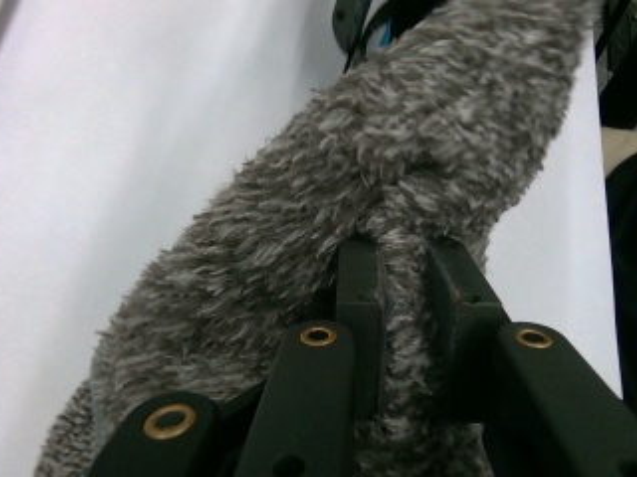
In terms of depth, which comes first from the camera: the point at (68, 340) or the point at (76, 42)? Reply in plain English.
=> The point at (68, 340), I think.
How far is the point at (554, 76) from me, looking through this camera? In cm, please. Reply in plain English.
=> Roughly 8.8 cm from the viewpoint.
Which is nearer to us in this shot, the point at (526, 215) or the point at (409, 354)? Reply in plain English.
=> The point at (409, 354), it seems.
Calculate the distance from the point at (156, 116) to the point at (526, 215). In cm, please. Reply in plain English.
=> Close to 16.1 cm.
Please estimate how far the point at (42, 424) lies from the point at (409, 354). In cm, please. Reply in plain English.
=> roughly 12.4 cm
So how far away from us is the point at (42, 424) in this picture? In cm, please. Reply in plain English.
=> It's 14.3 cm away.
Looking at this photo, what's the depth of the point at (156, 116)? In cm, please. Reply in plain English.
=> Approximately 18.5 cm.
